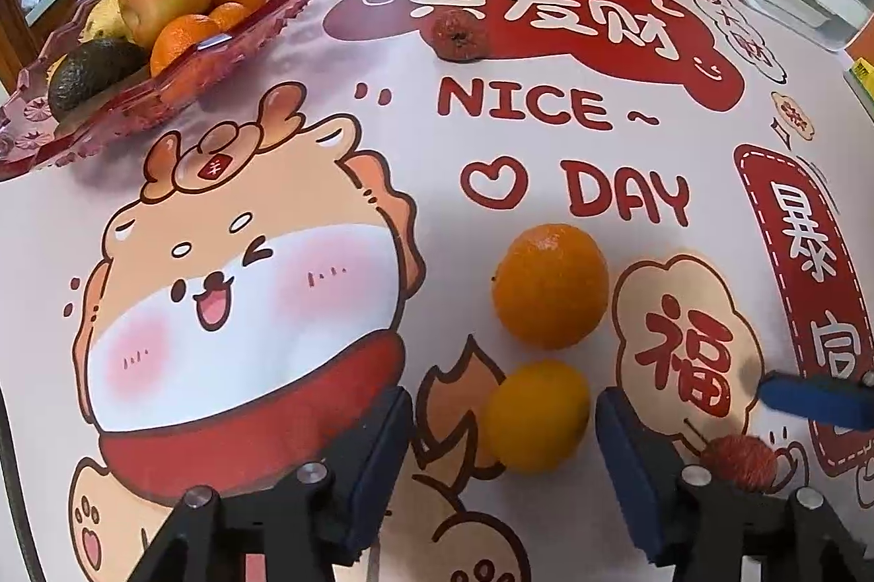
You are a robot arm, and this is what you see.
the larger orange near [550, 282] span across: 4 cm
